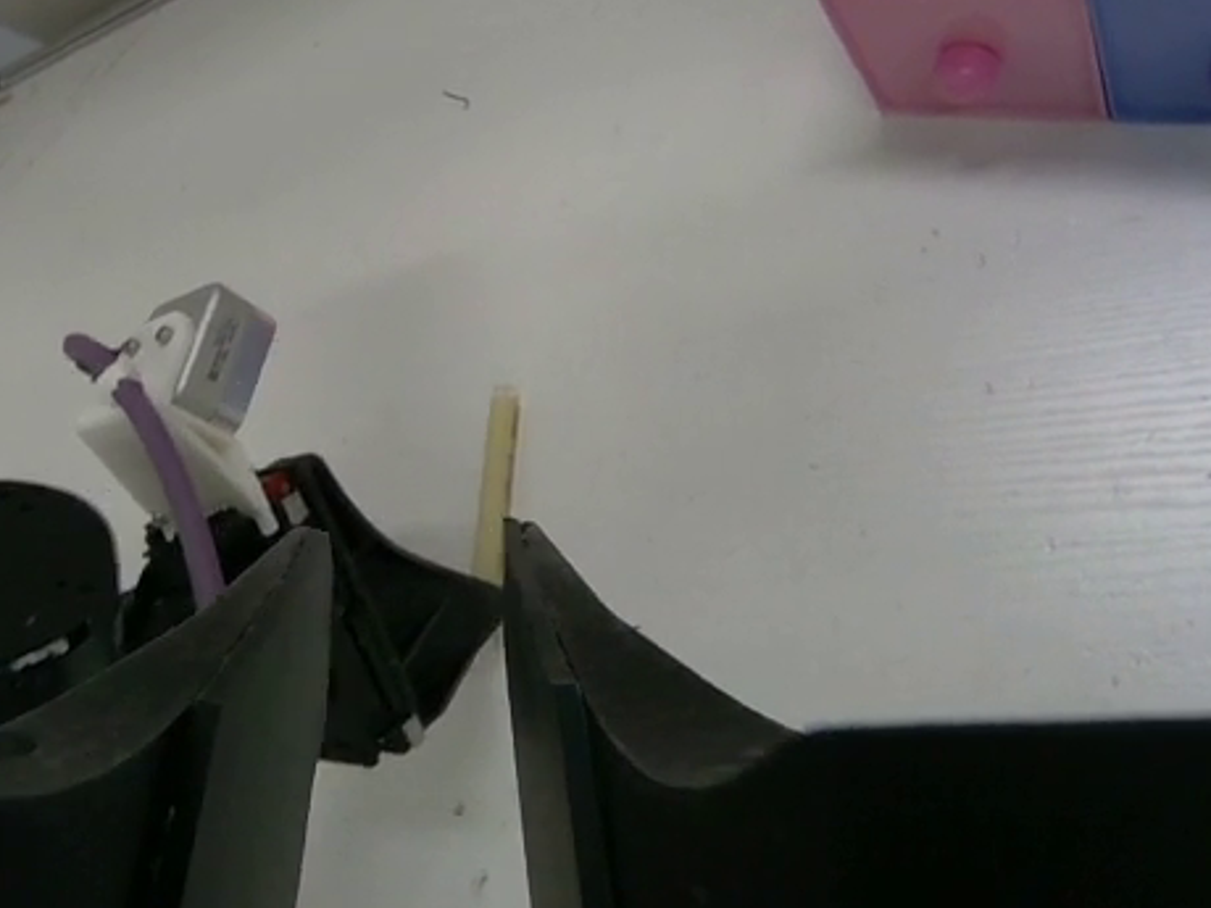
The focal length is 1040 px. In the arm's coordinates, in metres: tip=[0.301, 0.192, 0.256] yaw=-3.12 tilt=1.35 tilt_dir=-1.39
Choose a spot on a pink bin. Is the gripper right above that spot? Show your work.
Pink bin: at (983, 43)
Spot straight below the gripper: (877, 722)
Error right in the picture ≈ 0.080 m
Error up in the picture ≈ 0.187 m
Picture right, in the arm's axes = (cos(yaw), sin(yaw)) = (cos(-3.12), sin(-3.12)) = (-1.000, -0.022)
Picture up, in the arm's axes = (-sin(yaw), cos(yaw)) = (0.022, -1.000)
Move = error right × picture right + error up × picture up = 0.080 × (-1.000, -0.022) + 0.187 × (0.022, -1.000) = (-0.076, -0.189) m
New position = tip + move = (0.301, 0.192) + (-0.076, -0.189) = (0.225, 0.003) m
Distance to move = √((-0.076)² + (-0.189)²) = 0.204 m
Lined up (within 0.02 m)? 0.204 ≥ 0.02, so no
